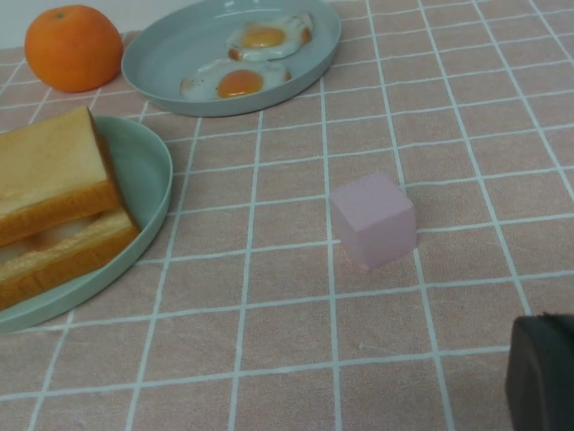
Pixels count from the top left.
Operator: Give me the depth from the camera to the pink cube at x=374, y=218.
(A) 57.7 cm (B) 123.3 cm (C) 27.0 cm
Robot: C
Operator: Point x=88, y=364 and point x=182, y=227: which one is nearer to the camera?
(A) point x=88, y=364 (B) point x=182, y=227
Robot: A
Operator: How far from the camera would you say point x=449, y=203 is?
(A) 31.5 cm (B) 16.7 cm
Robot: A
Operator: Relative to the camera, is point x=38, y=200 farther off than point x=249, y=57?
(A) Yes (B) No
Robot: B
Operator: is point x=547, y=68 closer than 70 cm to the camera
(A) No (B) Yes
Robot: B
